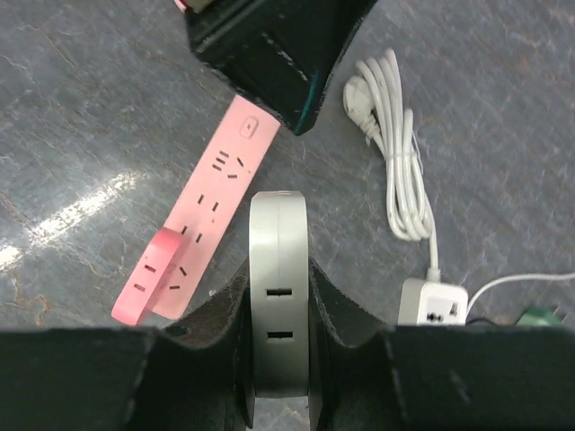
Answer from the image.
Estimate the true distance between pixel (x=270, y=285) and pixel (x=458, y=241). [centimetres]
Roughly 30.8 centimetres
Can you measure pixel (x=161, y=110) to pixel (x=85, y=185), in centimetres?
Roughly 8.9 centimetres
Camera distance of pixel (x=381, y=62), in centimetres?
Roughly 30.6 centimetres
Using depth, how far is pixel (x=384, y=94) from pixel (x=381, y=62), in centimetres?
Roughly 3.0 centimetres
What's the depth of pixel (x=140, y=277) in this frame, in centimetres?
Roughly 21.1 centimetres
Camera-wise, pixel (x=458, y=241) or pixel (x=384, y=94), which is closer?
Pixel (x=384, y=94)
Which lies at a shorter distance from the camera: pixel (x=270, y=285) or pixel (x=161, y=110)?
Pixel (x=270, y=285)
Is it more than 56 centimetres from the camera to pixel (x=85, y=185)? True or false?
False
